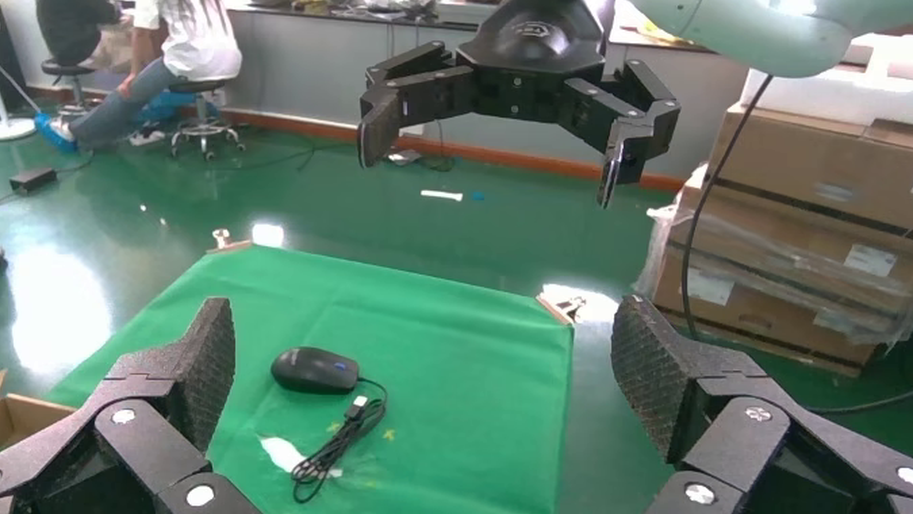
The segment joining the mouse at column 309, row 369 and the box at column 858, row 180 has a length of 0.741 metres.
Taking its longest dimension, the mouse measures about 0.103 metres.
The span of the mouse from edge to edge is 0.056 metres.
In this image, the depth of the mouse is roughly 0.703 metres.
The depth of the box at column 858, row 180 is 0.751 metres.
